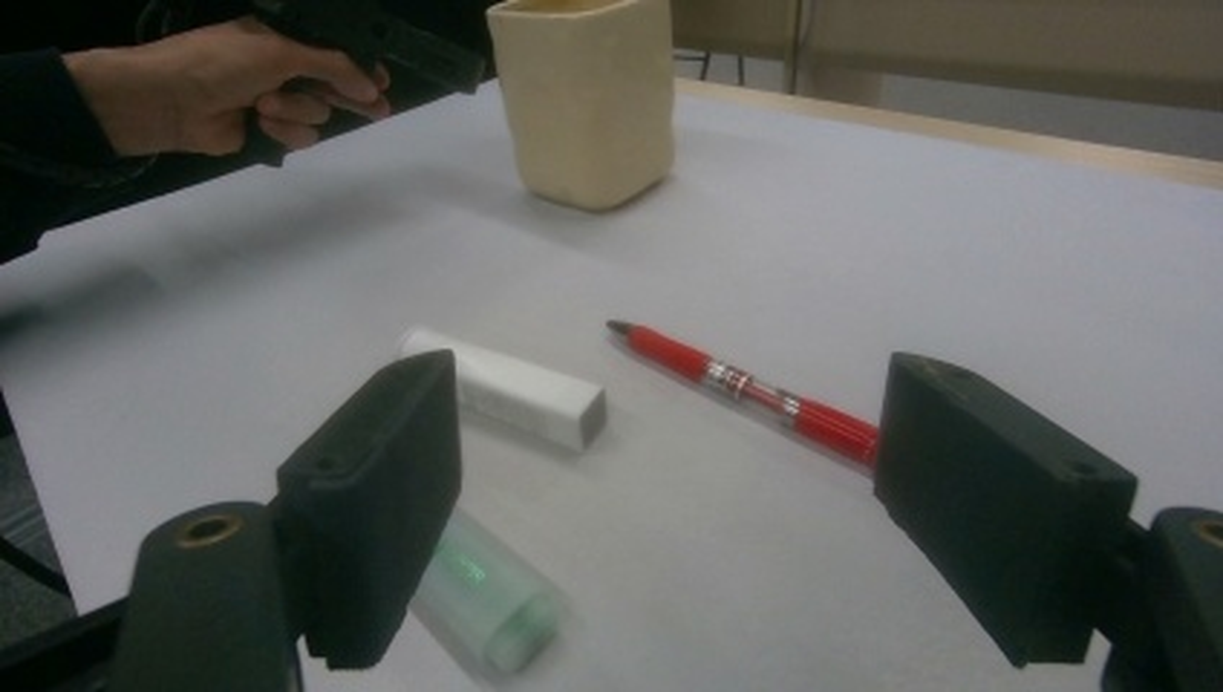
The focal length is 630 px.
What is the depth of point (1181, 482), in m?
0.198
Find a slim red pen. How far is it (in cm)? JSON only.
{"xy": [748, 393], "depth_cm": 23.7}
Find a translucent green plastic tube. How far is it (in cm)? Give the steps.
Pixel: (483, 592)
Edges: (444, 647), (520, 556)
Size in the image = √((520 - 444)² + (647 - 556)²) = 119 px
Real size ≈ 3.3 cm
Depth = focal length × real size / size in the image = 630 × 3.3 / 119 = 17.5 cm
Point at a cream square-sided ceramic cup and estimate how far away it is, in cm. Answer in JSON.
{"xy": [586, 93], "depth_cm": 33.5}
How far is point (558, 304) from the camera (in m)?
0.309
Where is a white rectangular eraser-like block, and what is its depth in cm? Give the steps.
Pixel: (503, 387)
Edges: (490, 420), (512, 355)
Size in the image = √((512 - 490)² + (420 - 355)²) = 69 px
Real size ≈ 2.8 cm
Depth = focal length × real size / size in the image = 630 × 2.8 / 69 = 25.6 cm
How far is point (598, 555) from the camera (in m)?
0.197
